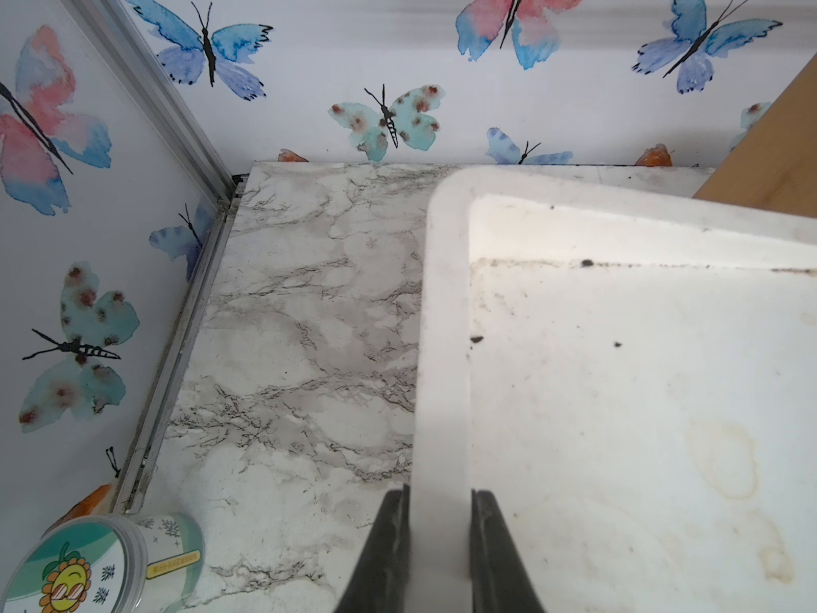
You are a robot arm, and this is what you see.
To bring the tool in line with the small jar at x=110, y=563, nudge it left.
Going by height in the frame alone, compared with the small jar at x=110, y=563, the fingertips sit higher.
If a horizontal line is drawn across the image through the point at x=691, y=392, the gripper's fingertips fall below it.
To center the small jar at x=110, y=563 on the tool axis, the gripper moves 21.9 cm left and 16.1 cm down.
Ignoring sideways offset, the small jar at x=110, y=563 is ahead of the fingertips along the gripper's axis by 7.3 cm.
